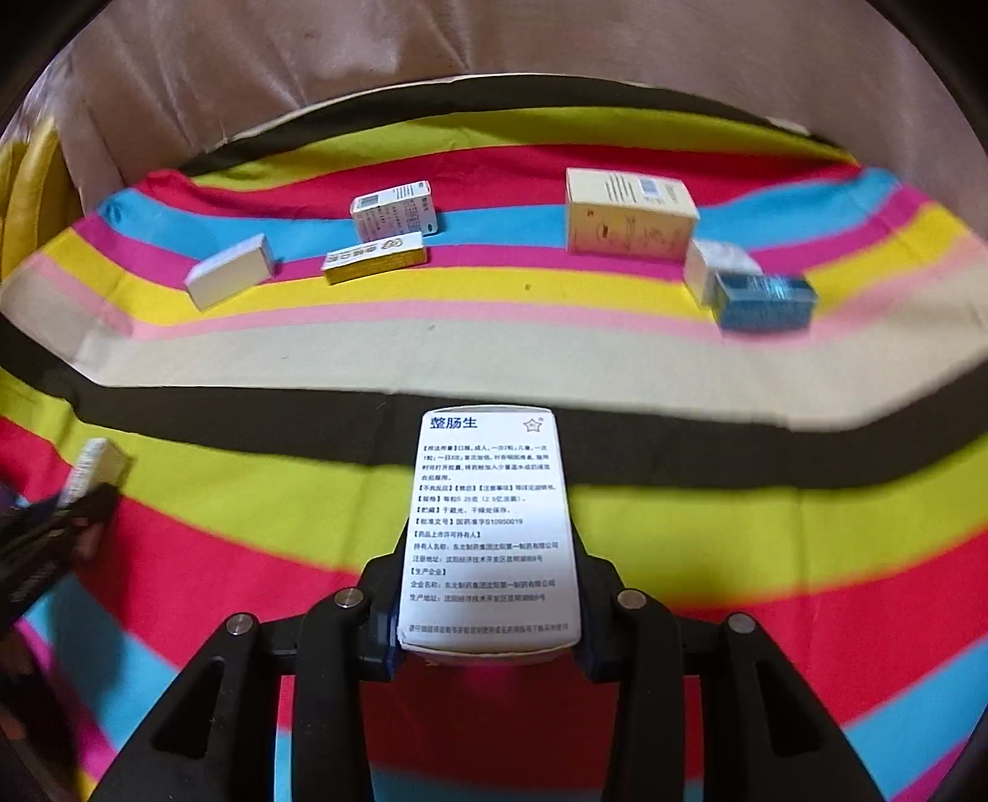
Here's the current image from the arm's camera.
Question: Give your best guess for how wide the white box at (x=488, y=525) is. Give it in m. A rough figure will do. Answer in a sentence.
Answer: Edge to edge, the white box at (x=488, y=525) spans 0.04 m.

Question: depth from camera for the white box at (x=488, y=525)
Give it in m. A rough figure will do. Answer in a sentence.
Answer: Looking through the camera, the white box at (x=488, y=525) is about 0.09 m away.

